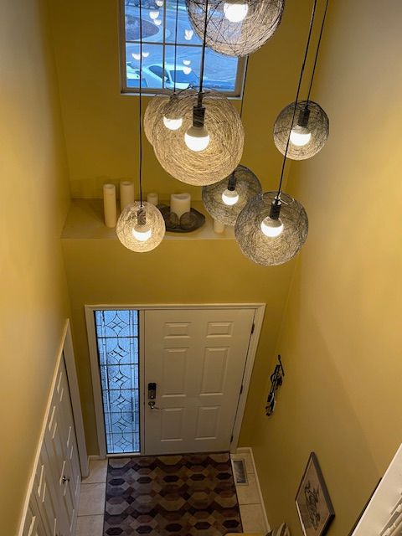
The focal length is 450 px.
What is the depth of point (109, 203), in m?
3.60
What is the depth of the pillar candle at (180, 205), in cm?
370.9
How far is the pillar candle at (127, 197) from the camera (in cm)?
370.5
